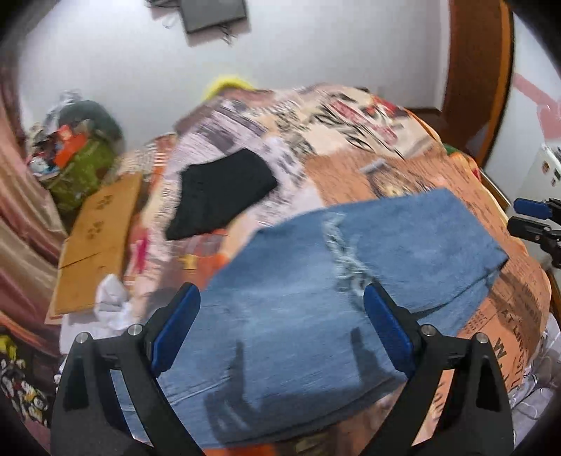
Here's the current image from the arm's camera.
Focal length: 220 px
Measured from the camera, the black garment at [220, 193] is 45 centimetres away.
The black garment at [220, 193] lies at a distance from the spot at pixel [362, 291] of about 36 centimetres.
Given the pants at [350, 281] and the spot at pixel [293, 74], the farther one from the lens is the spot at pixel [293, 74].
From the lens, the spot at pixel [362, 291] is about 19 centimetres away.
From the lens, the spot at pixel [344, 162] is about 39 centimetres away.
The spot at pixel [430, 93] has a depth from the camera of 154 centimetres.
